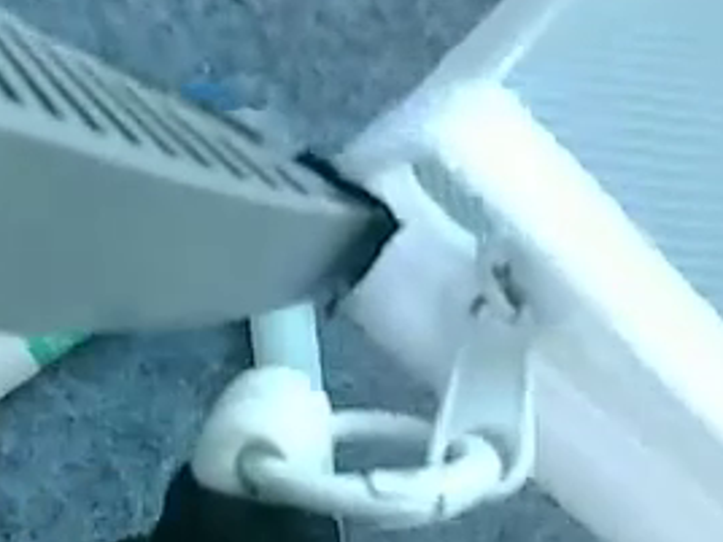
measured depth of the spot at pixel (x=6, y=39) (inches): 3.8
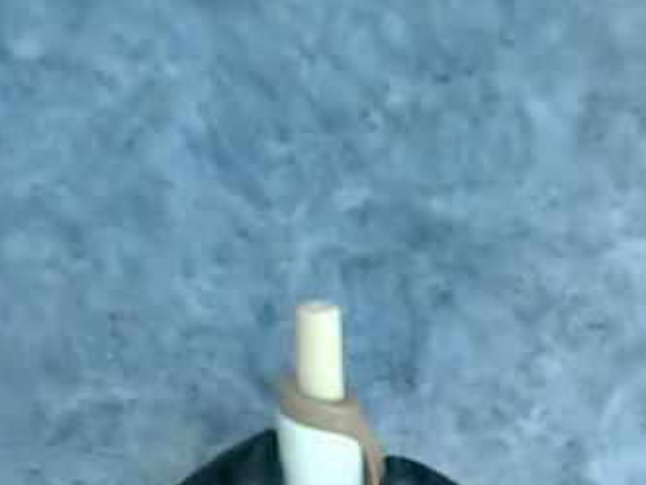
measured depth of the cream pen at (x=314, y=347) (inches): 4.7
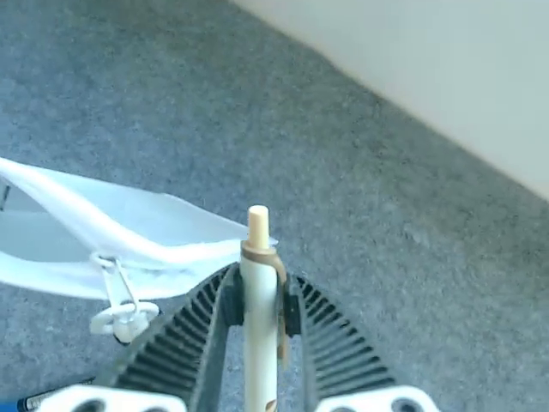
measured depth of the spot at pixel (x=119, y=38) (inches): 18.4
